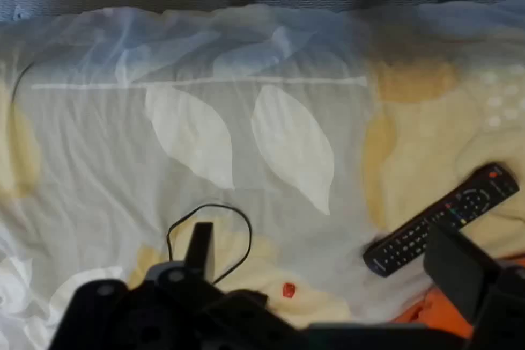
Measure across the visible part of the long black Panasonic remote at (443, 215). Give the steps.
True size ≈ 21.0 cm
Opposite edges: (368, 266), (509, 172)
Size in pixels = sqrt((509 - 368)^2 + (266 - 172)^2) = 169 px
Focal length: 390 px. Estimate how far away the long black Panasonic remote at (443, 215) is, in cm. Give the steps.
Distance from the camera = focal length * true size / size in pixels = 390 * 21.0 / 169 = 48.5 cm
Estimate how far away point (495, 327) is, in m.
0.087
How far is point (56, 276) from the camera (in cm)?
69.8
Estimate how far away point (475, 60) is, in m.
0.474
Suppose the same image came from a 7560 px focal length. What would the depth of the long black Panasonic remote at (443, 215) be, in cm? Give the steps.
Distance from the camera = focal length * true size / size in pixels = 7560 * 21.0 / 169 = 939.4 cm
